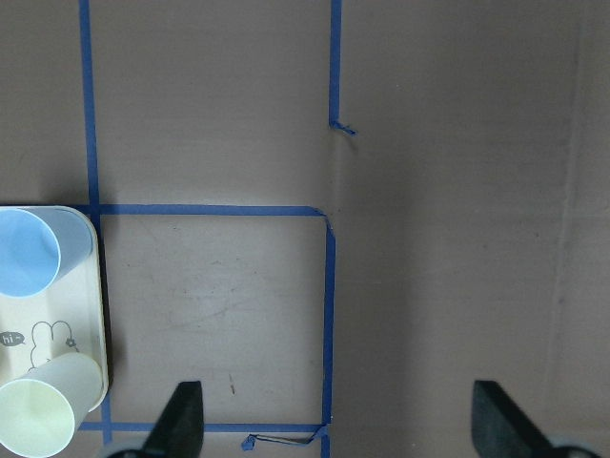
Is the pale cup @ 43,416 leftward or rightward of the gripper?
left
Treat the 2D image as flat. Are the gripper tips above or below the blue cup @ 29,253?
Below.
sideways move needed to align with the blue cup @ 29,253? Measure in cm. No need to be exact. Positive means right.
-29
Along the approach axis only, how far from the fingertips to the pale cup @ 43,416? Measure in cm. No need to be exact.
26
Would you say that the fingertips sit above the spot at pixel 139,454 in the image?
Yes.
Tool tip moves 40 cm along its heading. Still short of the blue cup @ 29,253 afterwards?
No.
